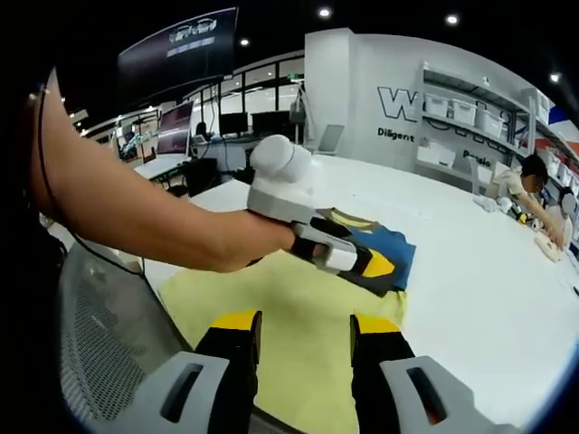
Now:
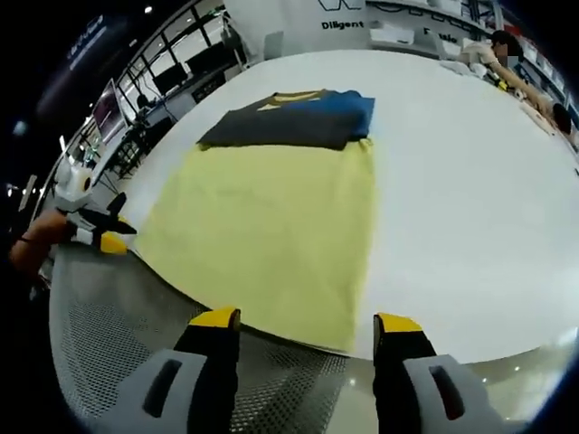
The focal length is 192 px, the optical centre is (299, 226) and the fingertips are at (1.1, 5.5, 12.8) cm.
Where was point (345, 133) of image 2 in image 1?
[387, 281]
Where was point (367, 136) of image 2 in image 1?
[405, 290]
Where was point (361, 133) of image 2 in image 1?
[400, 285]
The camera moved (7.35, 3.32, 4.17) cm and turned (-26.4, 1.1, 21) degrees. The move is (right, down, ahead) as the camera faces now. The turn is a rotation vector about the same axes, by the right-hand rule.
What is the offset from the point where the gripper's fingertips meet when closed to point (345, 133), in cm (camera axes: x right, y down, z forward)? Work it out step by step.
Same point in image 1: (387, 281)
Lens distortion: too large to triangulate
Depth ≈ 23.8 cm
Right of the camera ≈ 6.3 cm
Down from the camera ≈ -12.9 cm
Offset = (right, down, depth) - fingertips = (6.3, -12.9, 23.8) - (1.1, 5.5, 12.8) = (5.2, -18.4, 11.0) cm
Would closing now pinch that exact spot? no
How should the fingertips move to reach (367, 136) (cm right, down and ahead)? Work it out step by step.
Same point in image 1: (405, 290)
Lens distortion: too large to triangulate
Depth ≈ 22.1 cm
Right of the camera ≈ 9.0 cm
Down from the camera ≈ -11.8 cm
Offset = (right, down, depth) - fingertips = (9.0, -11.8, 22.1) - (1.1, 5.5, 12.8) = (7.9, -17.3, 9.3) cm
Would closing now pinch that exact spot? no
